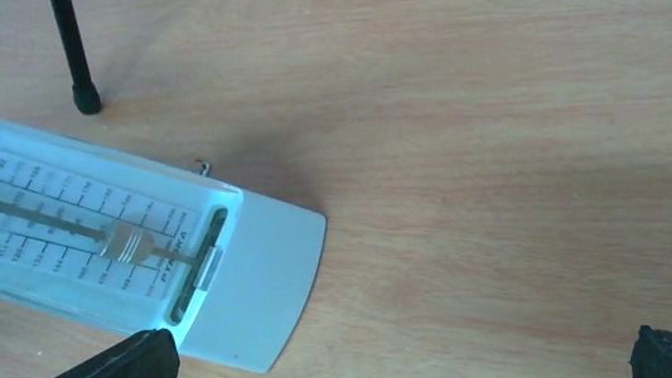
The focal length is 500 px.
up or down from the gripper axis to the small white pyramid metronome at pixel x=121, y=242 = down
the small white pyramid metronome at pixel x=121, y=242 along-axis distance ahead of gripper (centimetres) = 9.4
